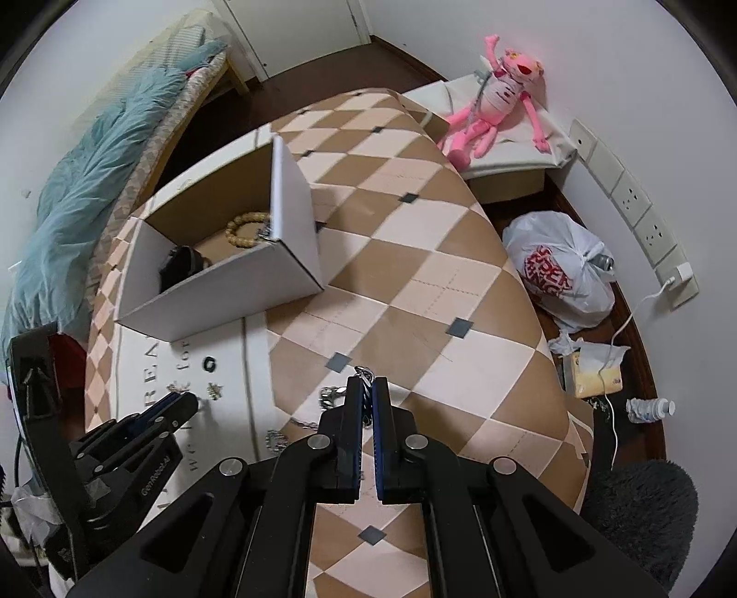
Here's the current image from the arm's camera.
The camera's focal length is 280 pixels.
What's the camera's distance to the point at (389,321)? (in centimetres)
19.1 centimetres
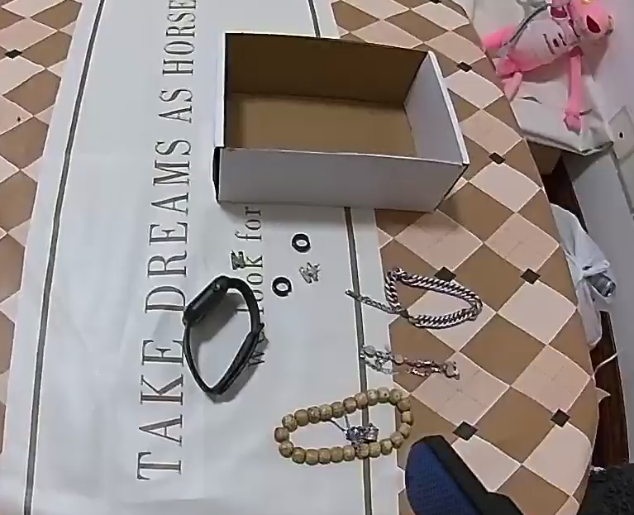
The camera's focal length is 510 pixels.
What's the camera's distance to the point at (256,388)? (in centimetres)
33.2 centimetres
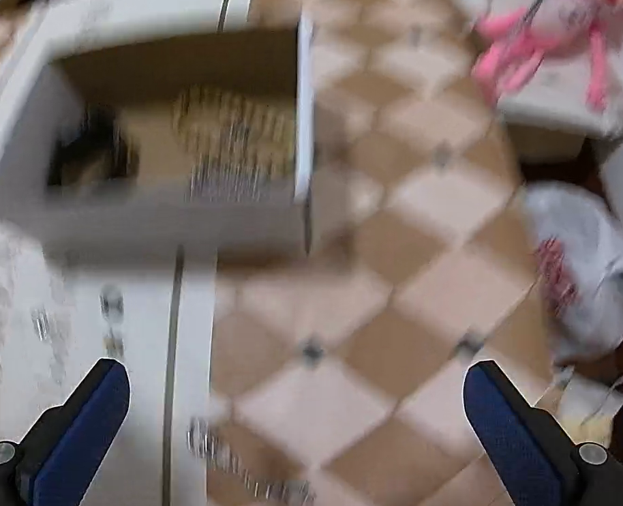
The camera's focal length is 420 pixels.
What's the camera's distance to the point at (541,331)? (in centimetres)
21.1 centimetres
